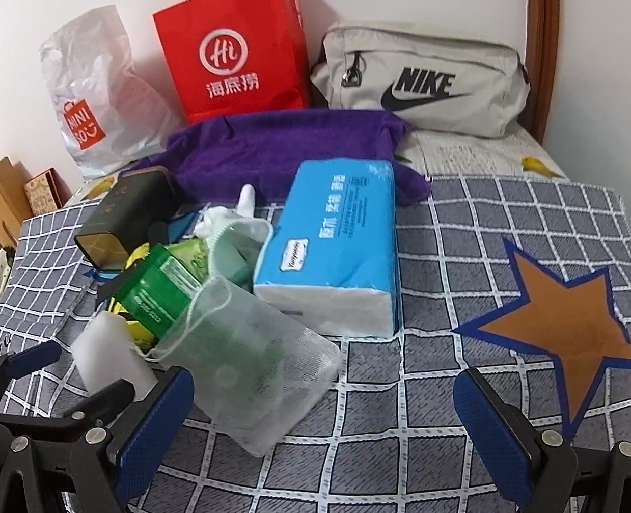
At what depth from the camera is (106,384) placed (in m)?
0.171

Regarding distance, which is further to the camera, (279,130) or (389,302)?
(279,130)

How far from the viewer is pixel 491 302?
0.221m

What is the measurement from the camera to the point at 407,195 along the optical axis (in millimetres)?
318

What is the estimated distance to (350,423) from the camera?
0.570 ft

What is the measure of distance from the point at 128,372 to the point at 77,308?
17.4 cm

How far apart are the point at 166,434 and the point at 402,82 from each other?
496 mm

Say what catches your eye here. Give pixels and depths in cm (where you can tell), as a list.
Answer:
- tissue pack (338,250): 20.2 cm
- mesh bag (261,366)
- sponge (112,356): 18.0 cm

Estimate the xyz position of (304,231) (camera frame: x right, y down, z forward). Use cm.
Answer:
(-0.8, -1.8, 22.1)

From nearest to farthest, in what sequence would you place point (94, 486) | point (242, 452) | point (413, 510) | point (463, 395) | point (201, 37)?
point (94, 486), point (463, 395), point (413, 510), point (242, 452), point (201, 37)

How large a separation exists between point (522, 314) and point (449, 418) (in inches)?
4.48

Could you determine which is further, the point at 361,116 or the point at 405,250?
the point at 361,116

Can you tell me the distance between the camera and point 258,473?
15.7cm

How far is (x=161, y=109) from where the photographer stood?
0.497m

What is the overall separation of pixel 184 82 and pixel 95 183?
0.885 feet

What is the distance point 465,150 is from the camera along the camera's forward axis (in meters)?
0.396

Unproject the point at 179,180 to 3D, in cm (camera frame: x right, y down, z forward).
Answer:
(-16.8, -9.6, 35.4)

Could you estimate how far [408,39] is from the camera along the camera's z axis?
0.394 m
